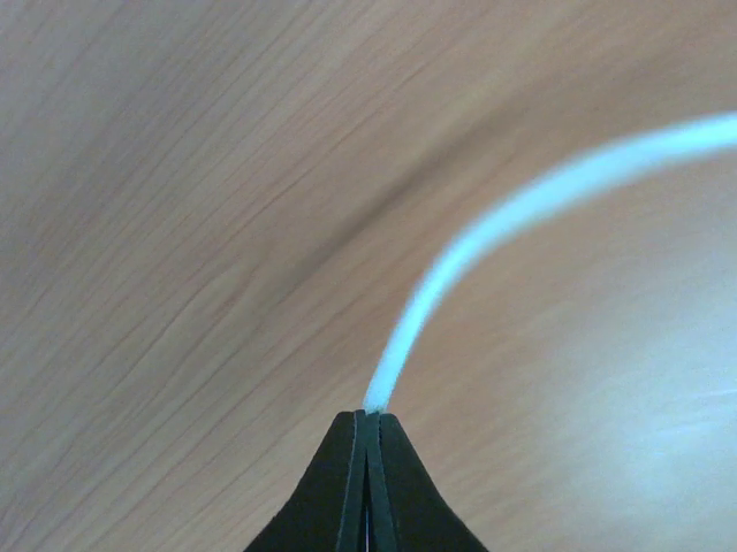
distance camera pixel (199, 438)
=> Looks like 16.9 centimeters.
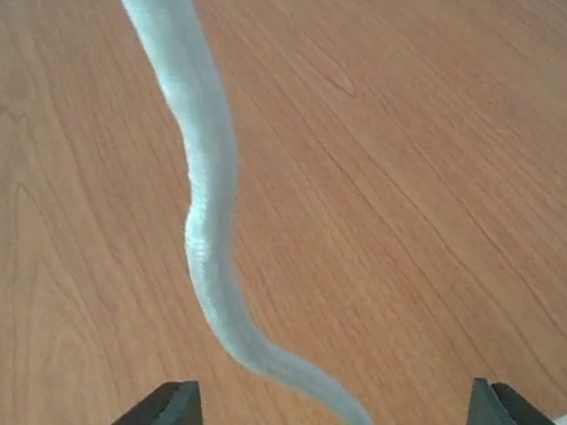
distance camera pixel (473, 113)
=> Looks like 32.4 centimeters.
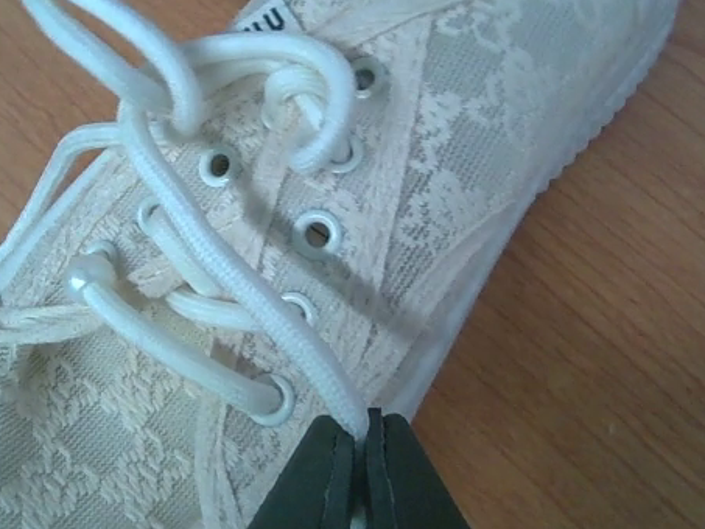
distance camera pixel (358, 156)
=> Looks like 11.0 centimeters.
